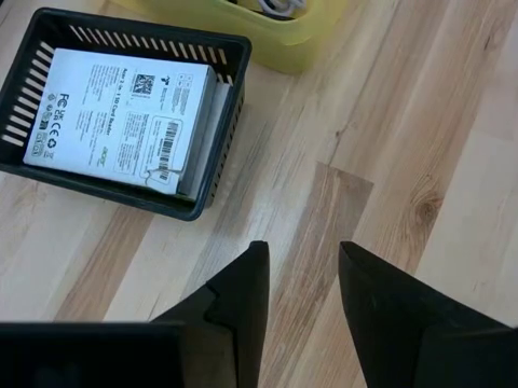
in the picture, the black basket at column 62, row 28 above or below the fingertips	above
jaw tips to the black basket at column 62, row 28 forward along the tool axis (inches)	7
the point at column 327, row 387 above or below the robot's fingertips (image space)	below
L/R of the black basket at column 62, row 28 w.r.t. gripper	left
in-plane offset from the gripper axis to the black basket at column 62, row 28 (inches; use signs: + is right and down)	(-6, -3)
